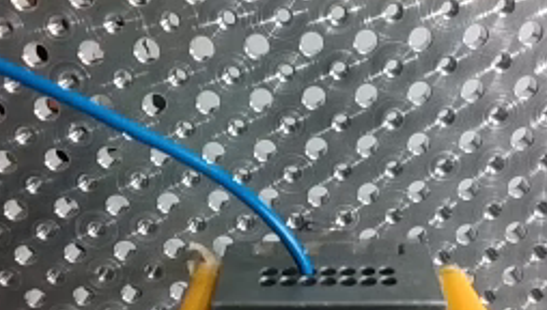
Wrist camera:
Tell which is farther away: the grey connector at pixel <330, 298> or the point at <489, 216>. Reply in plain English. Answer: The more distant is the point at <489, 216>.
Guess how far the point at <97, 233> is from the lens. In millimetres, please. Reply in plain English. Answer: Close to 267 mm.
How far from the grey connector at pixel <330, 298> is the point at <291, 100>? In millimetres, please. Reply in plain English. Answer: The distance is about 137 mm.
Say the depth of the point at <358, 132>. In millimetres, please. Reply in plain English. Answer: 249 mm or so.
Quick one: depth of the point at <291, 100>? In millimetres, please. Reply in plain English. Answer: Approximately 246 mm.
